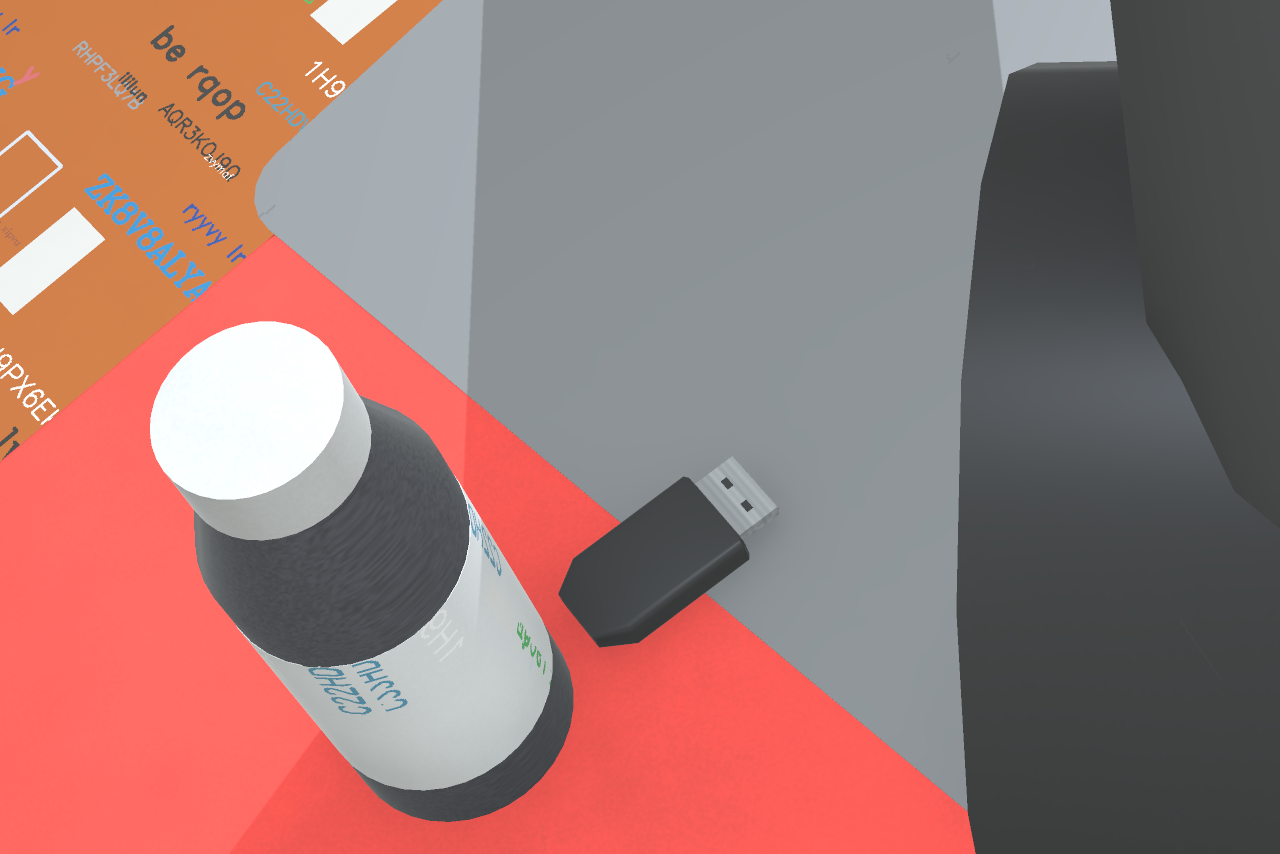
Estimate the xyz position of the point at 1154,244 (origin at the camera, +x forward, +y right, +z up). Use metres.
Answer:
(0.277, 0.050, 0.018)

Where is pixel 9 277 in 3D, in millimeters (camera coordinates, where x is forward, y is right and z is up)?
(1646, -366, 87)

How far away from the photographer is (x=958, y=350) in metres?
0.521

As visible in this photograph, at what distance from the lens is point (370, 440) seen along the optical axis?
423 mm

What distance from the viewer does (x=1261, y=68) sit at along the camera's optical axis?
23.2 cm

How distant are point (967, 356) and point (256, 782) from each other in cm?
24.9

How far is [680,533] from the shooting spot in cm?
50.8

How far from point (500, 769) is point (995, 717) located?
0.201 metres

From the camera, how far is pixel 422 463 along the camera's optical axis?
0.436 m

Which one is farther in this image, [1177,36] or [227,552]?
[227,552]

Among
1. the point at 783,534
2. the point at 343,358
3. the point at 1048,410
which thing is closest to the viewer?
the point at 1048,410

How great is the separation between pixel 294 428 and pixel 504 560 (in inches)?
2.80

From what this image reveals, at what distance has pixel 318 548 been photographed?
422 mm

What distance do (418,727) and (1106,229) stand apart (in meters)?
0.199

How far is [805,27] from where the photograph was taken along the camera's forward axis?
0.566m

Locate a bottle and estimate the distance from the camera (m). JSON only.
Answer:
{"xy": [361, 574], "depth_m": 0.428}

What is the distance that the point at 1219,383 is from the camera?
0.275 meters

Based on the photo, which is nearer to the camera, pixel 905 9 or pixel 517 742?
pixel 517 742
